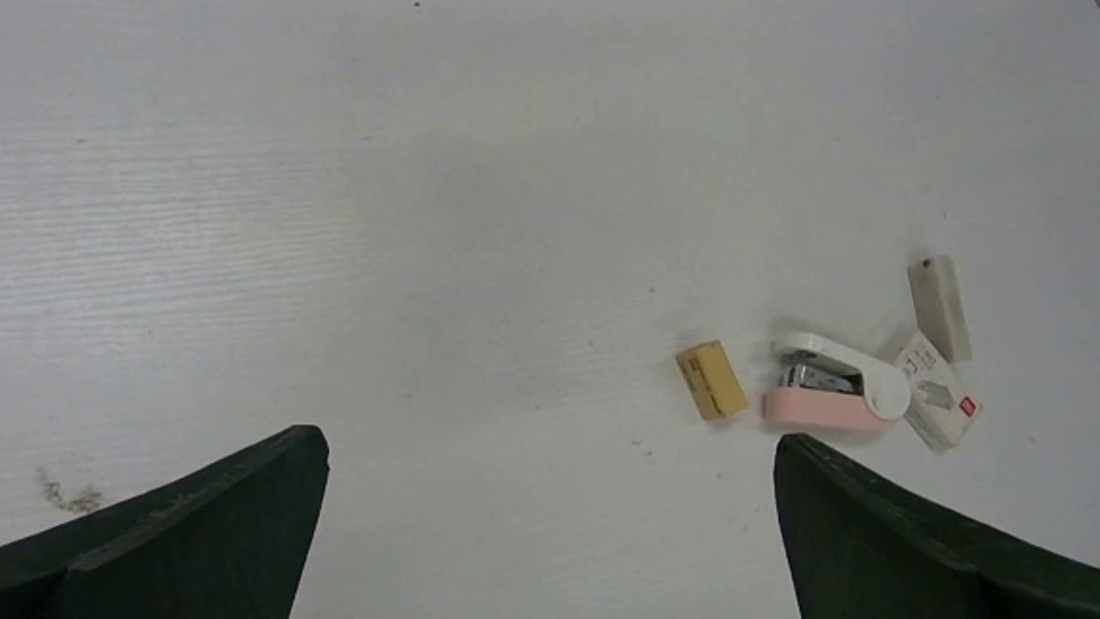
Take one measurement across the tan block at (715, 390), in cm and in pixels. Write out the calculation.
Physical span ≈ 3.3 cm
Endpoints: (696, 346), (728, 418)
Span in the image = √((728 − 696)² + (418 − 346)²) = 79 px
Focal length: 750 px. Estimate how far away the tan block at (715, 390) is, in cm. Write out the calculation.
Depth = focal length × physical span / span in the image = 750 × 3.3 / 79 = 31.3 cm
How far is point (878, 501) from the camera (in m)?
0.104
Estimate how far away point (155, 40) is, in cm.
28.0
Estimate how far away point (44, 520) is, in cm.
24.8
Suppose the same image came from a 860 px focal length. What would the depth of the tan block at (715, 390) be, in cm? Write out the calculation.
Depth = focal length × physical span / span in the image = 860 × 3.3 / 79 = 35.9 cm
